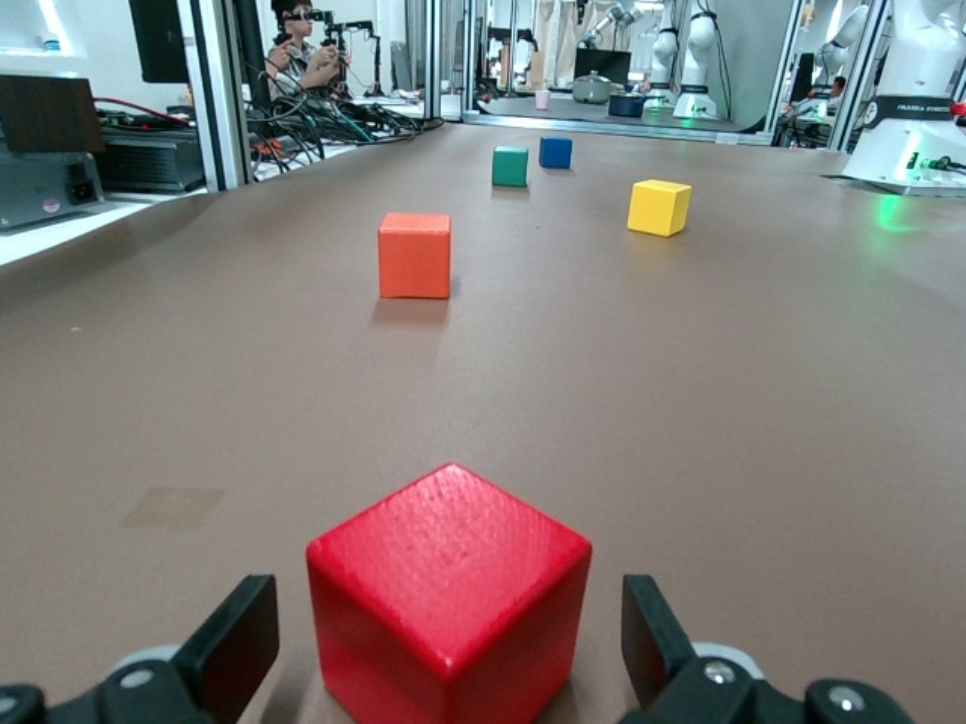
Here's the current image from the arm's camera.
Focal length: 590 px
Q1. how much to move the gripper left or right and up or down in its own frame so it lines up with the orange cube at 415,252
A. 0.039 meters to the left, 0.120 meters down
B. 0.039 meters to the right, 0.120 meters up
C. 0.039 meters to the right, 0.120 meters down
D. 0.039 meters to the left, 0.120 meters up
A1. D.

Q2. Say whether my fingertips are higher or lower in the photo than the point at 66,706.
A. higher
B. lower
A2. A.

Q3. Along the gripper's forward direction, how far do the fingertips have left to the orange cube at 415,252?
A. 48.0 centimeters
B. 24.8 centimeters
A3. B.

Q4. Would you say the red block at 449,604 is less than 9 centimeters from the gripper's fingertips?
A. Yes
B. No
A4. A.

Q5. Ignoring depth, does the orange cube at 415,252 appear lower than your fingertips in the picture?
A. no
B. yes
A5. A.

